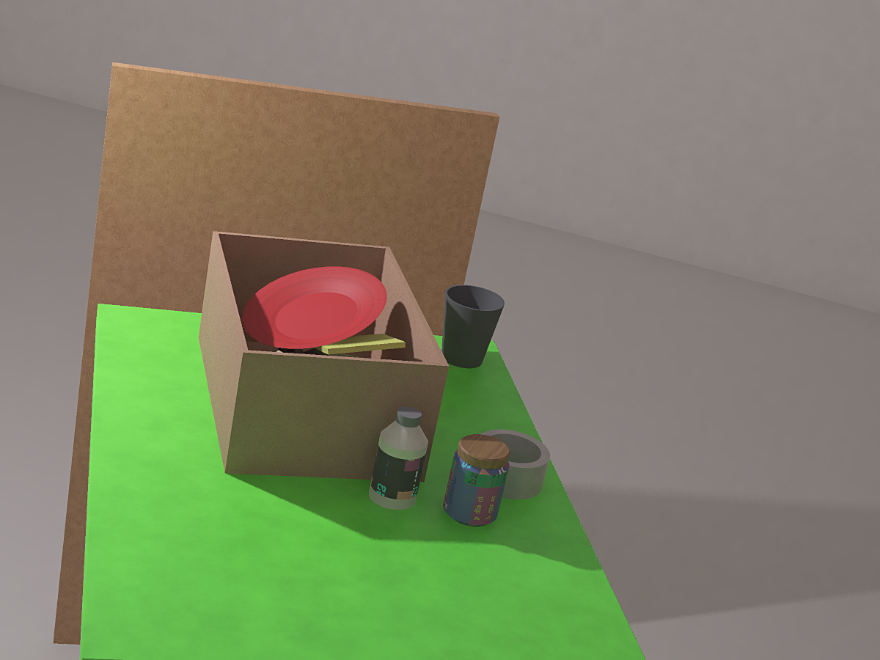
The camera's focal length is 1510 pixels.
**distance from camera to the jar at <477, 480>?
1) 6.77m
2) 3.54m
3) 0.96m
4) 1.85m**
4) 1.85m

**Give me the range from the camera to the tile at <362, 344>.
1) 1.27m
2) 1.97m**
2) 1.97m

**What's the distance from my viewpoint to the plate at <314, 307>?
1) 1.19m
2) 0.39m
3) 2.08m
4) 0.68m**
3) 2.08m

